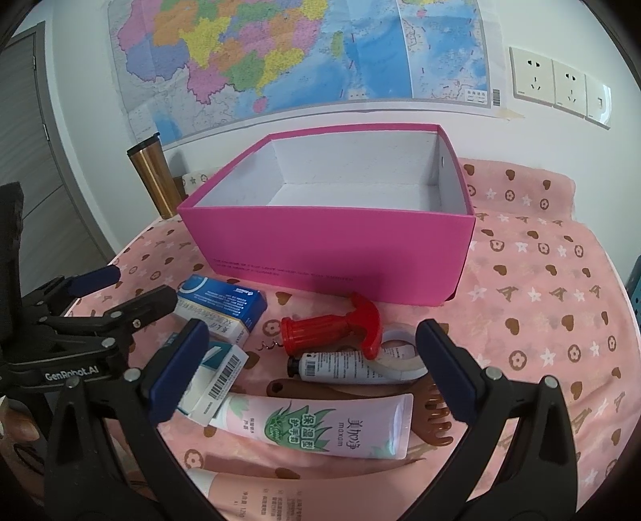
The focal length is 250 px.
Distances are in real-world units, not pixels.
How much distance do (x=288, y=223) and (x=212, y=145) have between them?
0.431m

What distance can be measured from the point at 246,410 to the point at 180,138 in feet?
2.043

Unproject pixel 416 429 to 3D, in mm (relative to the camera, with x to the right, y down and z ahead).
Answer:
(72, 121, 125)

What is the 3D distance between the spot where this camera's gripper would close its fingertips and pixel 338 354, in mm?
70

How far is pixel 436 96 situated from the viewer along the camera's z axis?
0.290 metres

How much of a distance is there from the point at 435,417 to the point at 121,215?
4.347ft

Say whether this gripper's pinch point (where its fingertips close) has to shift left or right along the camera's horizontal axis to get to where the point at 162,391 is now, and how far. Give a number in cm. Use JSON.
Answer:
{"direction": "left", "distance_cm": 4.9}

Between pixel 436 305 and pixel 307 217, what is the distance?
0.476ft

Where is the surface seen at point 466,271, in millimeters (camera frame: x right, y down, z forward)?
(169, 21, 229)

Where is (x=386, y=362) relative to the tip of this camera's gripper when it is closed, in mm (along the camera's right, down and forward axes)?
(52, 41, 26)

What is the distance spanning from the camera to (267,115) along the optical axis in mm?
414

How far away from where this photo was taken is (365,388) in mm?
167

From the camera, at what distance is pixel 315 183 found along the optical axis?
44.4cm

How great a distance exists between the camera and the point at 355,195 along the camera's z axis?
1.254 feet

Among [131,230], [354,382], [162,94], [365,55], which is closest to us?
[354,382]

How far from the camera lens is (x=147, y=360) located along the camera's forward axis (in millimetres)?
215

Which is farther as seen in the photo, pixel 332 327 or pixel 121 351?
pixel 332 327

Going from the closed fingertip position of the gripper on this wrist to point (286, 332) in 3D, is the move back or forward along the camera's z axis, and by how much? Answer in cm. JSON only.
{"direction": "forward", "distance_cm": 5.9}

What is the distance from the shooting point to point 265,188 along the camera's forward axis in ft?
1.363

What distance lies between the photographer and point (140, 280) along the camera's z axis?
0.337 metres

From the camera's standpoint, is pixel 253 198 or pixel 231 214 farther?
pixel 253 198

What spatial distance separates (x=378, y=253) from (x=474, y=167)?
0.276 m

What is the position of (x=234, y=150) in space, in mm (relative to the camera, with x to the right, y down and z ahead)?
(-168, -222, 494)

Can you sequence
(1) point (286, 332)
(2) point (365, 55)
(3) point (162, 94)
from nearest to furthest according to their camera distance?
(1) point (286, 332) < (2) point (365, 55) < (3) point (162, 94)

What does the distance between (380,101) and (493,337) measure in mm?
361

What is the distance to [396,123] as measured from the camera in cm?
31.6

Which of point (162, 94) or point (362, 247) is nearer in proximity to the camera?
point (362, 247)
